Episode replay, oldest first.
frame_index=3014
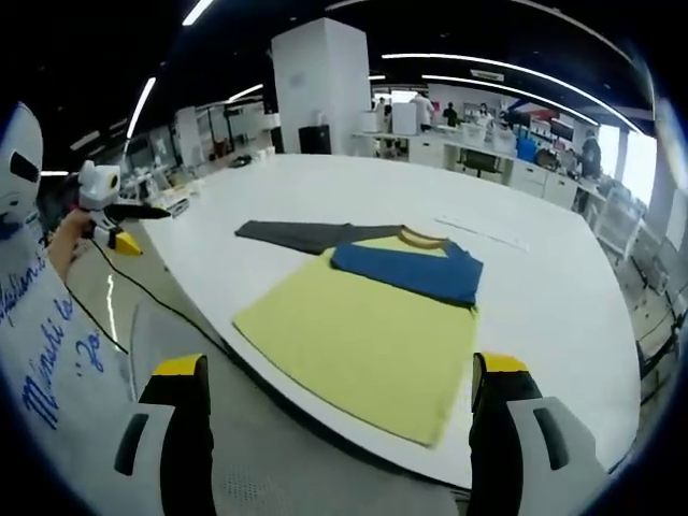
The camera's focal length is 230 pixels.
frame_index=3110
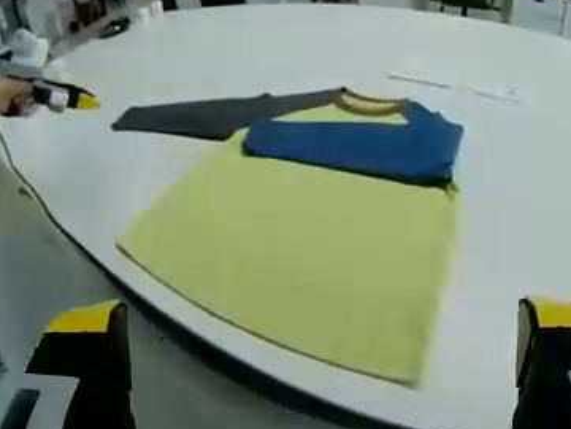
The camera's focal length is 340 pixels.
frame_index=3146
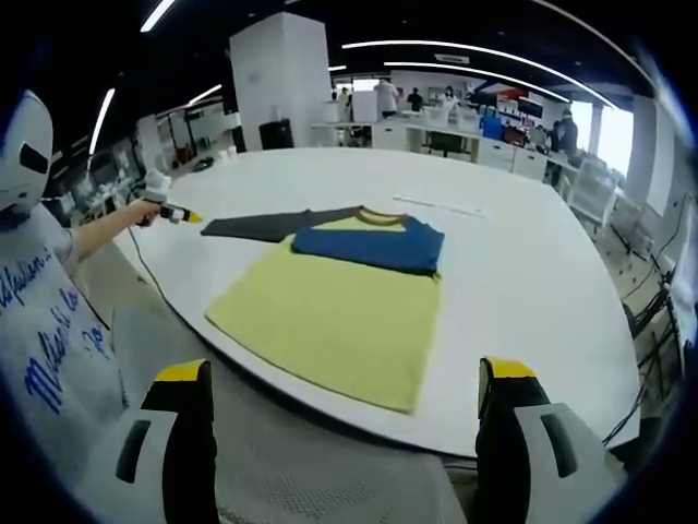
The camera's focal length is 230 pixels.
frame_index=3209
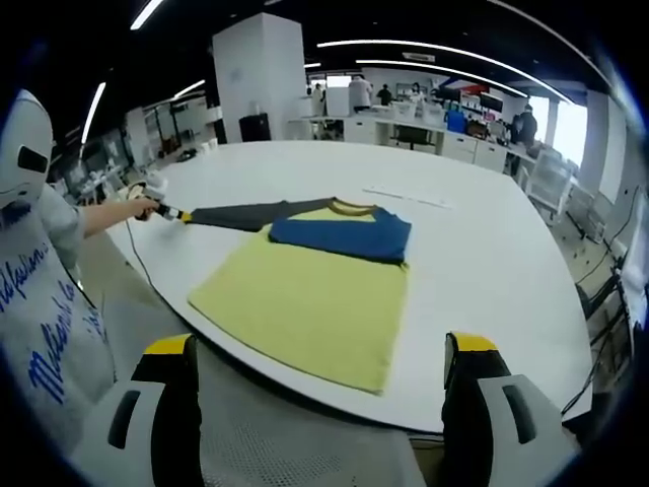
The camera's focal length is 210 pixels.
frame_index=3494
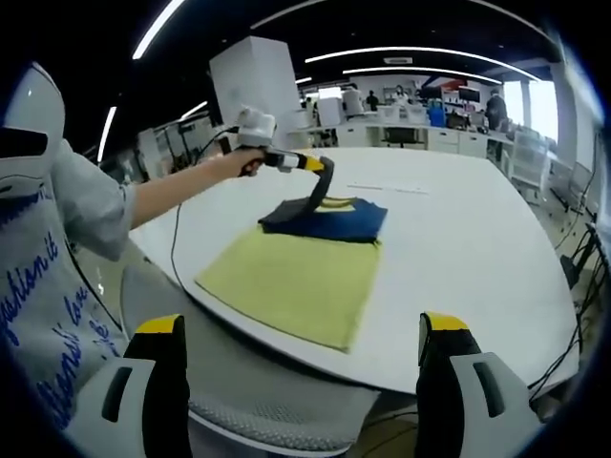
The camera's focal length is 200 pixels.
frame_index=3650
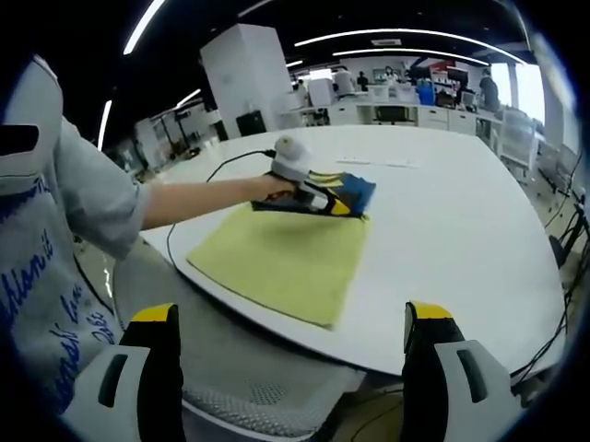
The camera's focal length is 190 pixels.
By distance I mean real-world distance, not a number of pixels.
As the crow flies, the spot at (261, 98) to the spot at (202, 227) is 273.7 centimeters.
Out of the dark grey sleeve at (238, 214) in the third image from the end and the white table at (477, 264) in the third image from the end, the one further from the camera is the dark grey sleeve.
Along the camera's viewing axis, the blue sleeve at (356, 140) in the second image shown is 46.9 centimeters out.
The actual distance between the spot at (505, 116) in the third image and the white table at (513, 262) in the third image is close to 637.9 centimeters.
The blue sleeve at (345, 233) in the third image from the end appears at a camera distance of 47.5 centimeters.
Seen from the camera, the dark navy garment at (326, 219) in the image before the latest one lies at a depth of 52.5 centimeters.
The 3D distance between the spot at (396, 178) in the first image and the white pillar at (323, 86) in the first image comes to 237.6 centimeters.
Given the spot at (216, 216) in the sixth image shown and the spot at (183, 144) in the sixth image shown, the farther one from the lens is the spot at (183, 144) in the sixth image shown.
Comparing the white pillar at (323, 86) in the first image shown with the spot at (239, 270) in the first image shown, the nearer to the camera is the spot at (239, 270) in the first image shown.
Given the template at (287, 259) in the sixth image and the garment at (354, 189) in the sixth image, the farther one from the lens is the garment.
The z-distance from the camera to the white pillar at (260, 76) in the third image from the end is 214.5 centimeters.
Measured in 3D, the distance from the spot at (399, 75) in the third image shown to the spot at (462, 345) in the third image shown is 758.9 centimeters.
